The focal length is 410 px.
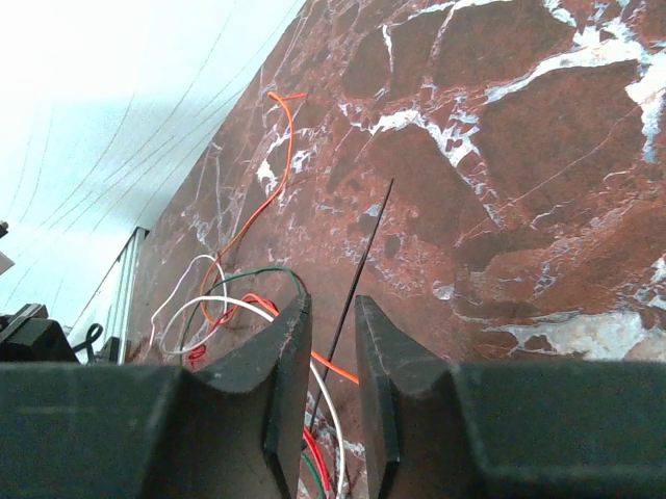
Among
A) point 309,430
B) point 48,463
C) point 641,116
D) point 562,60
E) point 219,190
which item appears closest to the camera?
point 48,463

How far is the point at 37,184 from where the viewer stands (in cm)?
56.9

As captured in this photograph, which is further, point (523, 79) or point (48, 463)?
point (523, 79)

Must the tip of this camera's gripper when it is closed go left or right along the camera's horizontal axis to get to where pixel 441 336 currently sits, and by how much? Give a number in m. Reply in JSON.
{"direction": "right", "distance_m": 0.049}

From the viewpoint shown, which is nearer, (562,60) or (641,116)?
(641,116)

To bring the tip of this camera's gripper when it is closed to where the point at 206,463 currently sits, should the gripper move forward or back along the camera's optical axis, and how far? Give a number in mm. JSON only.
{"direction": "back", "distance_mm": 107}

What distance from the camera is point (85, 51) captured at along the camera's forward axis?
0.474m

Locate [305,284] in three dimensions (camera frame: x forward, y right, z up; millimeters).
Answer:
(250, -19, -19)

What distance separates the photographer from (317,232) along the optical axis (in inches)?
10.28

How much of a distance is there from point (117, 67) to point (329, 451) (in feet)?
1.689

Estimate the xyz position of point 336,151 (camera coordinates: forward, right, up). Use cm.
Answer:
(28.1, 0.1, 7.0)

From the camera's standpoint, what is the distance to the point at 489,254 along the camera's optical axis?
0.535 feet

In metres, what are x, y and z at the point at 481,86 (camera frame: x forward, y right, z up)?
(0.201, 0.072, 0.082)

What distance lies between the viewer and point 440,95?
0.725ft

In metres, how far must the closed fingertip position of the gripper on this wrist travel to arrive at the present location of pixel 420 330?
0.051

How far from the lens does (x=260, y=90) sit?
45.2cm

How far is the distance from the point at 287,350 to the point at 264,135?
335mm

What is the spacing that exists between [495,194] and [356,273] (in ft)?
0.270

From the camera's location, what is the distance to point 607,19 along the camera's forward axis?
0.532 feet

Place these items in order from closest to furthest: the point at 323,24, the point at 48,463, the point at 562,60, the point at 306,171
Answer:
the point at 48,463, the point at 562,60, the point at 306,171, the point at 323,24

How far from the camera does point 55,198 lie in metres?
0.590

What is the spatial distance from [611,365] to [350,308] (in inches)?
7.13

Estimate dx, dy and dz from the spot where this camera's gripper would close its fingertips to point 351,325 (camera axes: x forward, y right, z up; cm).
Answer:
(5.9, 1.4, -1.9)

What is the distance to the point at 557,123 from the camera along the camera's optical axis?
16.2 cm

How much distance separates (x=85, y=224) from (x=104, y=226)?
0.086ft

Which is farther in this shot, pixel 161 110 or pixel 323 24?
pixel 161 110

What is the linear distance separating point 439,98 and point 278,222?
14.5 cm
